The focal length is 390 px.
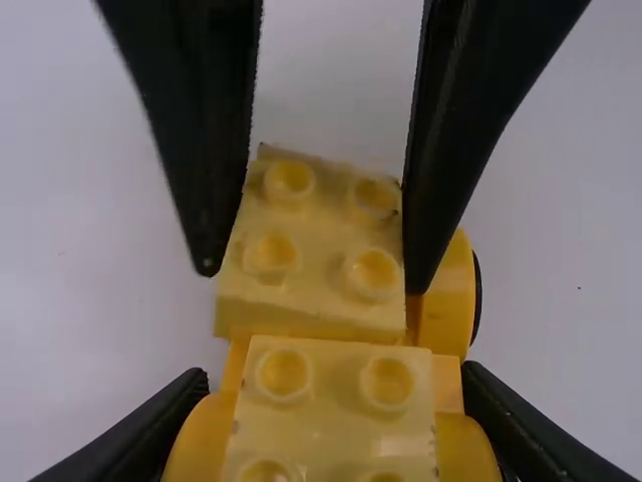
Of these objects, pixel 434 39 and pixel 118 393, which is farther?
pixel 118 393

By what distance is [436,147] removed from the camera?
0.06m

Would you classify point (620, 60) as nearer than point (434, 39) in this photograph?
No

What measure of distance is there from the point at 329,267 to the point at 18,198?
0.14 metres

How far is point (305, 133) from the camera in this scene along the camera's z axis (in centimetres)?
15.9

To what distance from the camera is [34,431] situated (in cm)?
9.8

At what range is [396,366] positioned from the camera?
0.07m

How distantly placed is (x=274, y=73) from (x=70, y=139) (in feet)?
0.30

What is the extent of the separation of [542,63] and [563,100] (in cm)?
14.1

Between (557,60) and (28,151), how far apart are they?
23.7cm

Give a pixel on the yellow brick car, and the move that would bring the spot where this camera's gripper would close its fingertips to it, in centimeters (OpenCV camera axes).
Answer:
[336,397], offset (0.1, -1.0, -3.2)

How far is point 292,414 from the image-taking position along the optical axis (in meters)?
0.06

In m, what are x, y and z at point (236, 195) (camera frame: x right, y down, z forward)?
(-0.018, -0.009, 0.074)

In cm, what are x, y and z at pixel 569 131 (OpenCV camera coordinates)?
(9.7, -4.6, 15.7)

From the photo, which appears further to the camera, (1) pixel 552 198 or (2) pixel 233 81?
(1) pixel 552 198

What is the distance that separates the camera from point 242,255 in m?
0.07

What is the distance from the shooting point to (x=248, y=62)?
0.251 feet

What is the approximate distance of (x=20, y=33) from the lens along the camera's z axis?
0.21m
